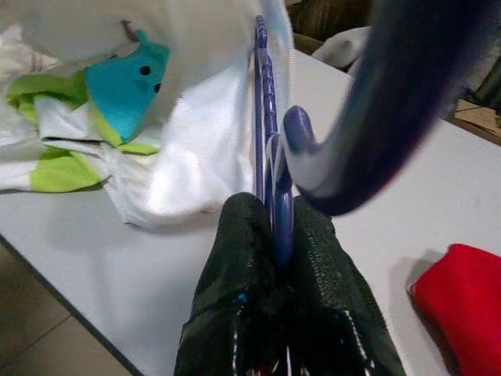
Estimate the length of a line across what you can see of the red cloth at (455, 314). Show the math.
True span ≈ 9.9 cm
Edge pixels: (455, 244), (455, 356)
Span in pixels = 356 - 244 = 112 px
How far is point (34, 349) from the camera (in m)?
0.792
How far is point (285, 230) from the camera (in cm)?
7.0
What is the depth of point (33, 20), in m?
0.238
